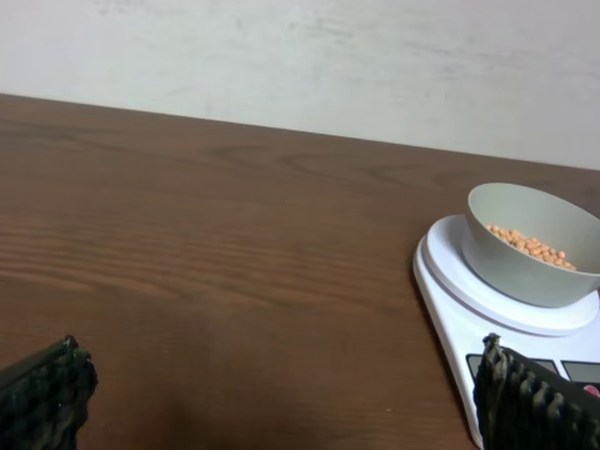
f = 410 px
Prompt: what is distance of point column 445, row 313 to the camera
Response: 30.7 centimetres or so.

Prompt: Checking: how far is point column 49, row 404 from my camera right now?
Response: That's 7.8 centimetres.

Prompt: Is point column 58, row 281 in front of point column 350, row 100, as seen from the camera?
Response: yes

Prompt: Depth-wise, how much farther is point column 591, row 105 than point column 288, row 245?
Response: By about 23.2 centimetres.

